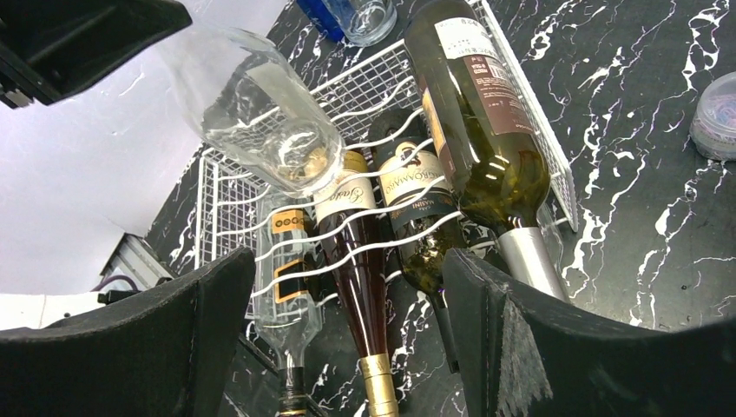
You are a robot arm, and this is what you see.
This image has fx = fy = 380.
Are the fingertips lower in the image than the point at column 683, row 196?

yes

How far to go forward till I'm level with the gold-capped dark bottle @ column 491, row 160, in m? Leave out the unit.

0.113

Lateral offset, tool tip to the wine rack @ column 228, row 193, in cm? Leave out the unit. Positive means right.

-17.4

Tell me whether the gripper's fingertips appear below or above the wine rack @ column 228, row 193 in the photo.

below

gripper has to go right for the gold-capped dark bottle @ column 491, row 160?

yes

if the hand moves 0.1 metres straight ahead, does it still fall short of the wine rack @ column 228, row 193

yes

